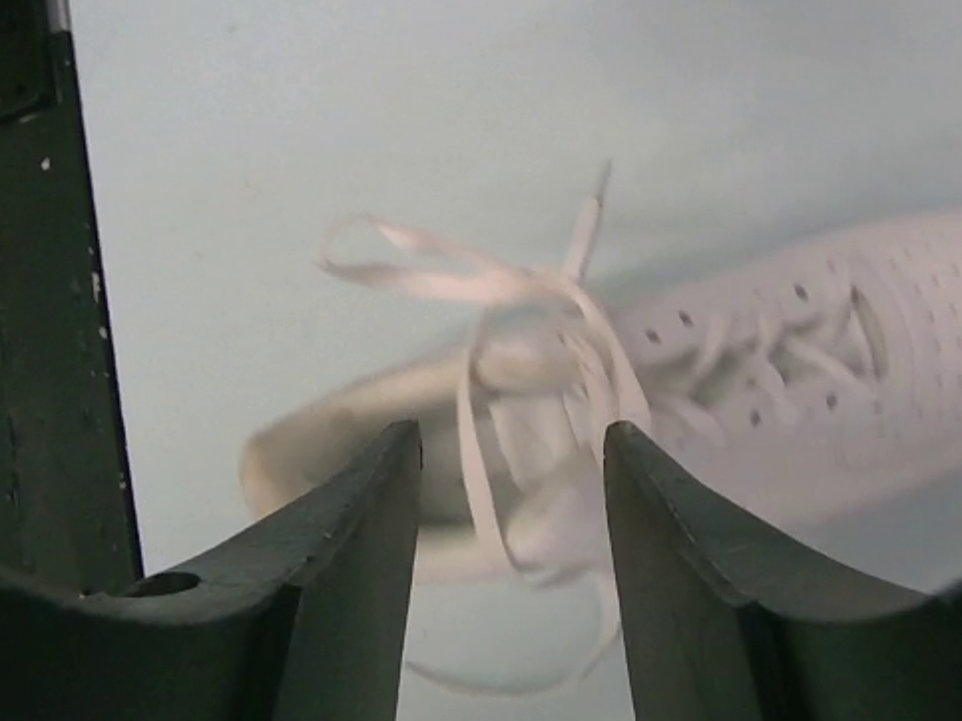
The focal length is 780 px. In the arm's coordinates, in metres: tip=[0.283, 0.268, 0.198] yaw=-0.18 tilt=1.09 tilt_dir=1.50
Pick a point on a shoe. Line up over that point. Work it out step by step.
Shoe: pixel (829, 377)
Spot straight below the gripper: (569, 454)
Gap right in the image: about 0.075 m
Gap up in the image: about 0.024 m
Image right, in the arm's axes = (cos(yaw), sin(yaw)) = (cos(-0.18), sin(-0.18)) = (0.984, -0.179)
Image up, in the arm's axes = (-sin(yaw), cos(yaw)) = (0.179, 0.984)
Move = gap right * image right + gap up * image up = 0.075 * (0.984, -0.179) + 0.024 * (0.179, 0.984) = (0.078, 0.010) m
New position = tip + move = (0.283, 0.268) + (0.078, 0.010) = (0.361, 0.278) m
Distance to move = sqrt(0.078^2 + 0.010^2) = 0.079 m
Lined up to begin with (within 0.02 m)? 0.079 >= 0.02, so no
